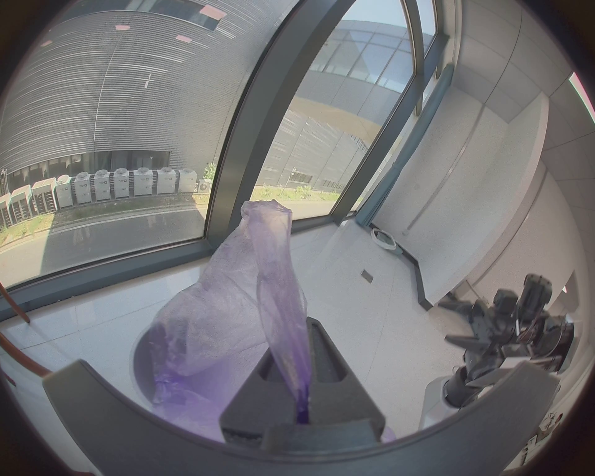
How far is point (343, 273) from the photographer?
115.9 centimetres

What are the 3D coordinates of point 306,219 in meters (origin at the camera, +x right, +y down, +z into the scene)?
(0.084, -0.173, 1.493)

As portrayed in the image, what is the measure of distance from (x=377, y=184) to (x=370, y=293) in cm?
176.6

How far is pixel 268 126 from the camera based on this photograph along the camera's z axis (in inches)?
16.63

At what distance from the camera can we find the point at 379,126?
4.350 feet

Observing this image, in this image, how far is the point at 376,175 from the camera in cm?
218.3

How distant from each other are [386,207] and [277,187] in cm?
215.1

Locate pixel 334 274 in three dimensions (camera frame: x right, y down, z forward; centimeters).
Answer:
(25.7, 25.2, 109.2)

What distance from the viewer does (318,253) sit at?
3.974 feet

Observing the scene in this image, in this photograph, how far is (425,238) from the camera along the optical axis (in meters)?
2.09

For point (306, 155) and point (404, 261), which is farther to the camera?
point (404, 261)

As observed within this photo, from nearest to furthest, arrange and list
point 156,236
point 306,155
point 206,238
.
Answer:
point 156,236
point 206,238
point 306,155

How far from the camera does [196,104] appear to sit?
0.36 meters

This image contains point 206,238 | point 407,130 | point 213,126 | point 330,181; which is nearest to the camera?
point 213,126

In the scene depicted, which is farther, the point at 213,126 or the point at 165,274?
the point at 165,274

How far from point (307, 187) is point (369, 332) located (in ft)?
3.44

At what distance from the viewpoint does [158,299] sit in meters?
0.46

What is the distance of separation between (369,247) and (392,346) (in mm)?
1264

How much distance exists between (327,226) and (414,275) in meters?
1.48

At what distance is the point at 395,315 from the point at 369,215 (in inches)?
61.41

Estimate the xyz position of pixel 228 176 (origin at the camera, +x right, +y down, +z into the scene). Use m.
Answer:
(-0.251, -0.223, 0.538)

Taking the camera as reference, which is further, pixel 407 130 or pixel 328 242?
pixel 407 130

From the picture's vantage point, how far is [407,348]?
2.611 ft
